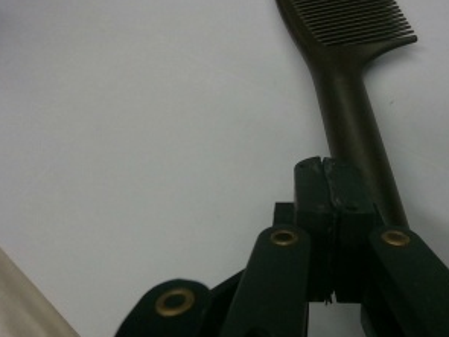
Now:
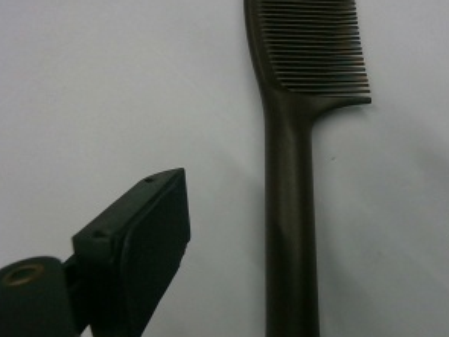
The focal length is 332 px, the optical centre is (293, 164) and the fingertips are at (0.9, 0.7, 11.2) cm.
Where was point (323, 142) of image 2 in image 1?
[377, 90]
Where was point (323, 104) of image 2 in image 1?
[368, 50]
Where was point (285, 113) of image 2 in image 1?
[331, 62]
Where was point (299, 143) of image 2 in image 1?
[350, 84]
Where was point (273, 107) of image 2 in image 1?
[318, 61]
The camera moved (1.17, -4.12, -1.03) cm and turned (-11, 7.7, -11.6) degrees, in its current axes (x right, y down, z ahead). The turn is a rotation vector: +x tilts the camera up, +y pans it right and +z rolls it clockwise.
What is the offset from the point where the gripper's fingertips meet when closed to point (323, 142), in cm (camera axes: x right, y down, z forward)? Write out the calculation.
In image 1: (377, 90)
Lens distortion: small
Without the rotation = (377, 90) rotated by (11, -7.7, 11.6) degrees = (354, 38)
Disparity in y = 38 − 142 = -104 px
Pixels from centre = 38 − 164 = -126 px
Depth = (focal length × move down − pixels from centre × move ahead) / disparity = (332 × (-4.12) − (-126) × (-1.03)) / (-104) = (-1367.84 − 129.78) / (-104) = -1497.62 / (-104) = 14.4 cm
Right of the camera = (x − centre x) × depth / focal length = (323 − 293) × 14.4 / 332 = 1.3 cm
Down from the camera = (y − centre y) × depth / focal length = (142 − 164) × 14.4 / 332 = -1.0 cm
Offset = (right, down, depth) − fingertips = (1.3, -1.0, 14.4) − (0.9, 0.7, 11.2) = (0.4, -1.7, 3.2) cm
Between the fingers? no
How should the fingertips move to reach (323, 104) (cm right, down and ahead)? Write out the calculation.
In image 1: (368, 50)
Lens distortion: small
Without the rotation = (368, 50) rotated by (11, -7.7, 11.6) degrees = (356, -8)
Disparity in y = -8 − 104 = -112 px
Pixels from centre = -8 − 164 = -172 px
Depth = (focal length × move down − pixels from centre × move ahead) / disparity = (332 × (-4.12) − (-172) × (-1.03)) / (-112) = (-1367.84 − 177.16) / (-112) = -1545 / (-112) = 13.8 cm
Right of the camera = (x − centre x) × depth / focal length = (323 − 293) × 13.8 / 332 = 1.2 cm
Down from the camera = (y − centre y) × depth / focal length = (104 − 164) × 13.8 / 332 = -2.5 cm
Offset = (right, down, depth) − fingertips = (1.2, -2.5, 13.8) − (0.9, 0.7, 11.2) = (0.3, -3.2, 2.6) cm
Between the fingers? no
